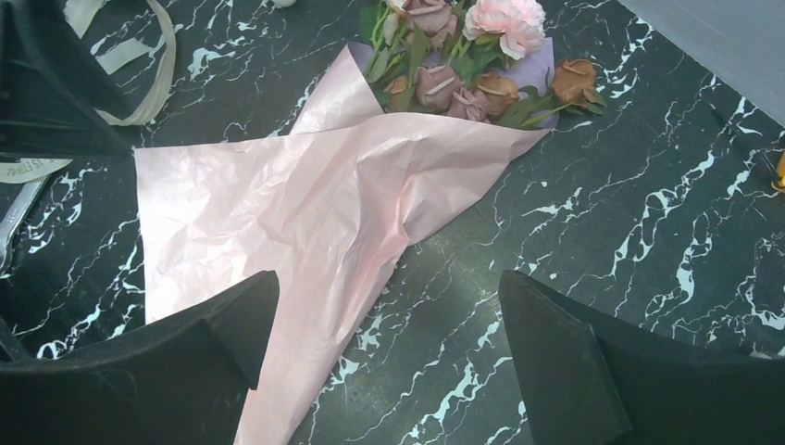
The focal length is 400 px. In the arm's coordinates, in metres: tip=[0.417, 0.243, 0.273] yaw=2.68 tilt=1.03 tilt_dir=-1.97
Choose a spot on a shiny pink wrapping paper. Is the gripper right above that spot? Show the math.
Shiny pink wrapping paper: pixel (306, 204)
Going straight down, the gripper lands at: (412, 286)
Error right in the image ~ -0.087 m
Error up in the image ~ 0.069 m
Image right, in the arm's axes = (cos(yaw), sin(yaw)) = (cos(2.68), sin(2.68)) = (-0.895, 0.445)
Image up, in the arm's axes = (-sin(yaw), cos(yaw)) = (-0.445, -0.895)
Move = error right * image right + error up * image up = -0.087 * (-0.895, 0.445) + 0.069 * (-0.445, -0.895) = (0.047, -0.100) m
Target = tip + move = (0.417, 0.243) + (0.047, -0.100) = (0.464, 0.143) m
Distance to move = sqrt(0.047**2 + (-0.100)**2) = 0.110 m
Lined up (within 0.02 m)? 0.110 >= 0.02, so no
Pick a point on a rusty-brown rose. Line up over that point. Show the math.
Rusty-brown rose: pixel (500, 88)
Going straight down, the gripper lands at: (412, 286)
Error right in the image ~ 0.087 m
Error up in the image ~ 0.183 m
Image right, in the arm's axes = (cos(yaw), sin(yaw)) = (cos(2.68), sin(2.68)) = (-0.895, 0.445)
Image up, in the arm's axes = (-sin(yaw), cos(yaw)) = (-0.445, -0.895)
Move = error right * image right + error up * image up = 0.087 * (-0.895, 0.445) + 0.183 * (-0.445, -0.895) = (-0.159, -0.125) m
Target = tip + move = (0.417, 0.243) + (-0.159, -0.125) = (0.258, 0.118) m
Distance to move = sqrt((-0.159)**2 + (-0.125)**2) = 0.202 m
Lined up before moving (within 0.02 m)? 0.202 >= 0.02, so no
